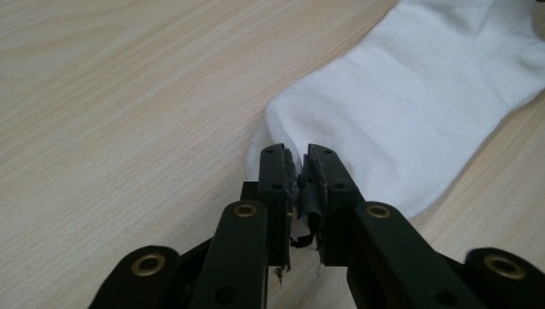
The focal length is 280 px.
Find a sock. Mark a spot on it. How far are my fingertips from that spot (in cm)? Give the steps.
Where the fingertips would meet: at (296, 173), depth ≈ 11.4 cm
Sock: at (413, 108), depth ≈ 13.1 cm
Ahead = object depth − fingertip depth = 13.1 − 11.4 = 1.7 cm
Right of the fingertips ≈ 5.7 cm
Down from the fingertips ≈ -2.9 cm
Straight-line distance = √(ahead² + right² + down²) = √(1.7² + 5.7² + (-2.9)²) = 6.6 cm
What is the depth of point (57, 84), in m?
0.138
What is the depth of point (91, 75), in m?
0.142
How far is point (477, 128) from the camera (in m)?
0.132
